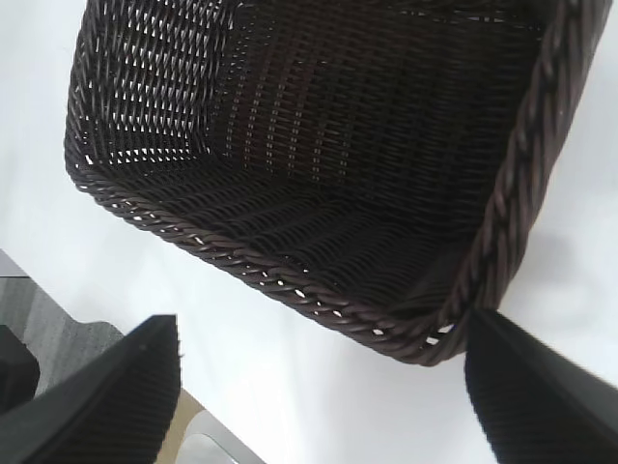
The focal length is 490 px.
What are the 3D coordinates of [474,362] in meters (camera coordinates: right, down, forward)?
(0.037, 0.032, 0.115)

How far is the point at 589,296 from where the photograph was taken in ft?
0.77

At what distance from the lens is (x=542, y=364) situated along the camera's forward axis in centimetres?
9.0

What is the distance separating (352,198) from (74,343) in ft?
5.58

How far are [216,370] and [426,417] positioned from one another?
0.522ft

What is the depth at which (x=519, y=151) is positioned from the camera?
0.512ft

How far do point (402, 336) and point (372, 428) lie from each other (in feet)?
0.45

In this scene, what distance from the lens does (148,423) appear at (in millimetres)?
103

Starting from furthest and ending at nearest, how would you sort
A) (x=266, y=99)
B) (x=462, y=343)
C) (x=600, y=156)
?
1. (x=266, y=99)
2. (x=600, y=156)
3. (x=462, y=343)

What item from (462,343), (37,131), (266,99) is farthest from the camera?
(37,131)

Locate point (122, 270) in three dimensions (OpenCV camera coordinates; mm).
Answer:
(-166, 43, 436)

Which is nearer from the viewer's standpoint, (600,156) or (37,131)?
(600,156)

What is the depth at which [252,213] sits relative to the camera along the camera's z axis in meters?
0.27

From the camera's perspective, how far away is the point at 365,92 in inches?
12.05

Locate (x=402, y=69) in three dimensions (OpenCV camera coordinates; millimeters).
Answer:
(53, -90, 295)

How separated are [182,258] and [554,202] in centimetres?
27.0

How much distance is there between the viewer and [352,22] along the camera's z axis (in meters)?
0.32

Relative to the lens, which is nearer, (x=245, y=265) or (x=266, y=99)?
(x=245, y=265)

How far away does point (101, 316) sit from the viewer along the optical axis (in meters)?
0.45

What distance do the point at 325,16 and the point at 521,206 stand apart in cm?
22.1

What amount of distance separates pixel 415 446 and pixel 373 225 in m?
0.12

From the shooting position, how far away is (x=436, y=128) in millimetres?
280
